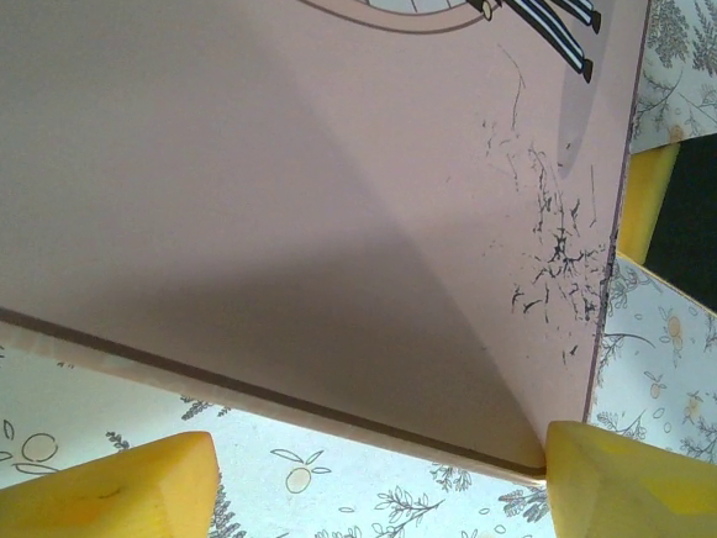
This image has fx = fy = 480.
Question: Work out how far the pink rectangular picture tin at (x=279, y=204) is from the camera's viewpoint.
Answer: 7.7cm

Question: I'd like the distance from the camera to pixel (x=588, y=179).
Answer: 10.8cm

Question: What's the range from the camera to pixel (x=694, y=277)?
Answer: 12.8cm

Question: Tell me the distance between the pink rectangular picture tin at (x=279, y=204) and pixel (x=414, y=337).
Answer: 3.3cm

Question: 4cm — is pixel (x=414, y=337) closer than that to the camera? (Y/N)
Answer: N

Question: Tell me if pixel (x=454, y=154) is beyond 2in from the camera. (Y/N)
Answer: Y

